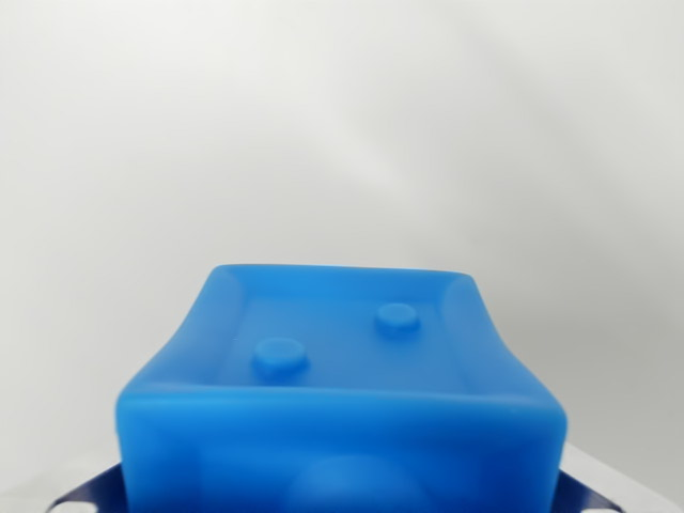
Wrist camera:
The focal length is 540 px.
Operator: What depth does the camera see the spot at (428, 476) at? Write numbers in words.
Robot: seven centimetres
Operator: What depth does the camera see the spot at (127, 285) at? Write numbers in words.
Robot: twenty-seven centimetres
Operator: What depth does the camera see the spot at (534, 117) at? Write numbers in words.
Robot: twenty-five centimetres
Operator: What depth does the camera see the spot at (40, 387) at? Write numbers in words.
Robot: twenty-eight centimetres
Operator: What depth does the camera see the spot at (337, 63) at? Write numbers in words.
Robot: twenty-four centimetres
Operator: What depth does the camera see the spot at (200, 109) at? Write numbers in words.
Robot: twenty-four centimetres
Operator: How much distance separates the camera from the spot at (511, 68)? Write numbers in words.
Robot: twenty-four centimetres
